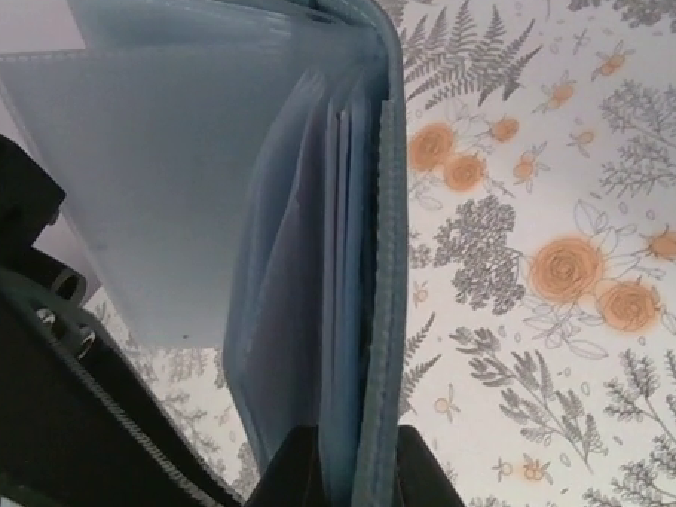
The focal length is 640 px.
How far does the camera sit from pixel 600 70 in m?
0.403

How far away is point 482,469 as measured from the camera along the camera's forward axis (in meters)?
0.339

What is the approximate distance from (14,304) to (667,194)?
0.347 metres

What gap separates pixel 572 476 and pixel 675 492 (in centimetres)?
4.6

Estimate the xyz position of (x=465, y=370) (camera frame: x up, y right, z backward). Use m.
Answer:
(-0.067, 0.074, -0.368)

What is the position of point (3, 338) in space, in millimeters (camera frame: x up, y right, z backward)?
(-10, -41, -79)

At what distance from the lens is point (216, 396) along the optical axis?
475 mm

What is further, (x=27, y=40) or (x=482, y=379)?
(x=27, y=40)

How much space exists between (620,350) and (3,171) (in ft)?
0.973

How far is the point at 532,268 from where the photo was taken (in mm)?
372

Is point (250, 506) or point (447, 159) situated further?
point (447, 159)

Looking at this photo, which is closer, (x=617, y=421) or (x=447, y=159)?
(x=617, y=421)

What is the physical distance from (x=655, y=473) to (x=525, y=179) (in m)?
0.186

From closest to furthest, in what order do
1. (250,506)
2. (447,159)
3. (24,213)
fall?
(250,506) → (24,213) → (447,159)

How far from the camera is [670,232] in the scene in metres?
0.334

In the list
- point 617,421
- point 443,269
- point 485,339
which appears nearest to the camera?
point 617,421

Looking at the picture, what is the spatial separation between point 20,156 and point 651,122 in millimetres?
350

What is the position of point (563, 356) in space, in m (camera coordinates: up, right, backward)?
(-0.055, 0.121, -0.340)

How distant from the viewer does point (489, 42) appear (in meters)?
0.472

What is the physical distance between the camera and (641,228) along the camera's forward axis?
0.345 m

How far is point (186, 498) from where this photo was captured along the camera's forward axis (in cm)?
8.8

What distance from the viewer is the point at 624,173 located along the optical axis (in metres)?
0.364

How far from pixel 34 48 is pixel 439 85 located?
334 millimetres
